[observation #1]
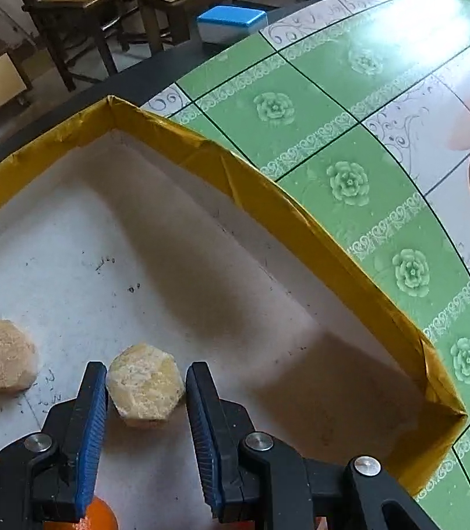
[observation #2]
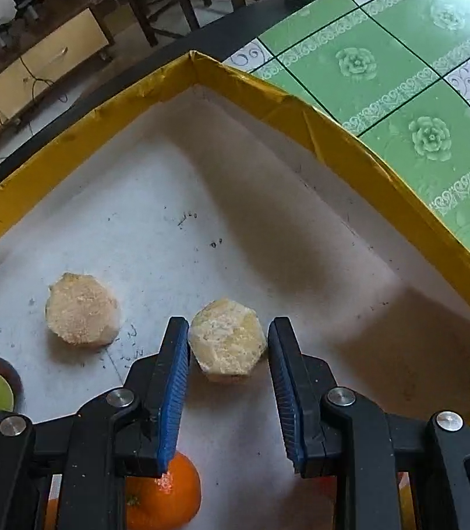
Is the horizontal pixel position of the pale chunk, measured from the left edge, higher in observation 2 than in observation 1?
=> Yes.
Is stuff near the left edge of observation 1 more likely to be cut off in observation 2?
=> No.
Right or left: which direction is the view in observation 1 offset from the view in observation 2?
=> Right.
